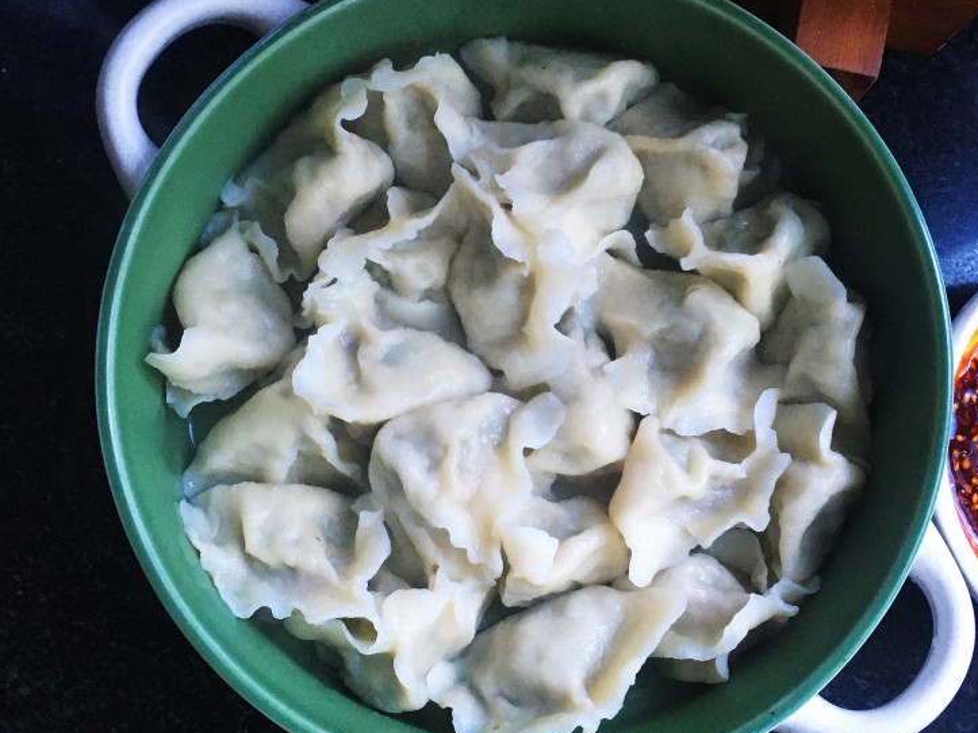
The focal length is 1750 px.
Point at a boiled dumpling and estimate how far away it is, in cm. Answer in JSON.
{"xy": [553, 666], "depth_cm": 44.9}
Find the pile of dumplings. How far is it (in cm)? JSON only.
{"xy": [516, 390], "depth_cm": 46.8}
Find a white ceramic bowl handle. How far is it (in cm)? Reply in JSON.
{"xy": [925, 680], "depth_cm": 43.9}
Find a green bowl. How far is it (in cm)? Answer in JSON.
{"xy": [686, 58], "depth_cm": 46.2}
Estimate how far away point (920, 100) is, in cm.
52.2
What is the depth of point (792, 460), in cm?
45.8
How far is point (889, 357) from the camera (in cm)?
45.6
